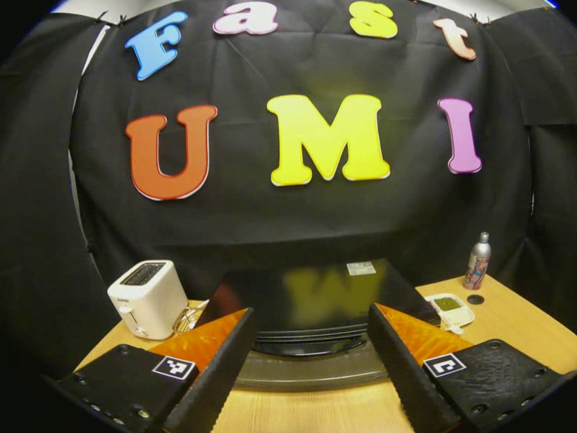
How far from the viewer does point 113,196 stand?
60.4cm

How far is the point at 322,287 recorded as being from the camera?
35.1 cm

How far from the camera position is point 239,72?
576 millimetres

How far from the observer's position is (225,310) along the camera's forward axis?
0.30 meters

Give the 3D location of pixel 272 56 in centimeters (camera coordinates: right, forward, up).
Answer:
(-6.6, 56.6, 55.5)

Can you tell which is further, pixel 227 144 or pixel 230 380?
pixel 227 144

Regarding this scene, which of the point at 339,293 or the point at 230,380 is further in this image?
the point at 339,293

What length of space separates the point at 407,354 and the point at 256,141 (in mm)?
641

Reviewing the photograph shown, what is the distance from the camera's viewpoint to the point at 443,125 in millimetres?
589

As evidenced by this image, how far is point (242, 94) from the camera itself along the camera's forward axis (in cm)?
59.5

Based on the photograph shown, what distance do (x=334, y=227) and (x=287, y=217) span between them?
0.448ft

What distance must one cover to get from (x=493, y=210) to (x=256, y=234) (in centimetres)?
87.7

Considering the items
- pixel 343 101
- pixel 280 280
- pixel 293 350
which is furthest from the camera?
pixel 343 101

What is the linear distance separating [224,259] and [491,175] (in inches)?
39.01

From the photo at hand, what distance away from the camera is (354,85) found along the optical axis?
595mm

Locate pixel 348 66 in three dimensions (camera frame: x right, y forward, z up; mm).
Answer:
(176, 579, 532)

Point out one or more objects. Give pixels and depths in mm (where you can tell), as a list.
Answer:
- curved handle (306, 347): 228 mm
- white toaster (146, 298): 383 mm
- black electric oven (315, 294): 332 mm
- wooden table (301, 420)
- small metal bottle (477, 261): 486 mm

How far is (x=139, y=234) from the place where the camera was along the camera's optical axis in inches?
25.09
